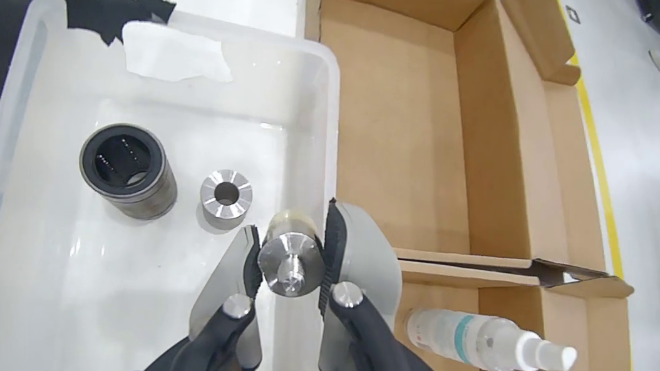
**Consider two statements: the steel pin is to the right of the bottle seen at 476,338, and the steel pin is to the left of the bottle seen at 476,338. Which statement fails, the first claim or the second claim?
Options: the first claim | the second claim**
the first claim

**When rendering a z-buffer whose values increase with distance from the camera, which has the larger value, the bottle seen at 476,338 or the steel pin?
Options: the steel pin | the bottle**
the bottle

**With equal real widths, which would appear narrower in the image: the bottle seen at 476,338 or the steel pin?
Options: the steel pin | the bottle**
the bottle

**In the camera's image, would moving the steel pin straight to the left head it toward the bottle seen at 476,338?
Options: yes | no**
no

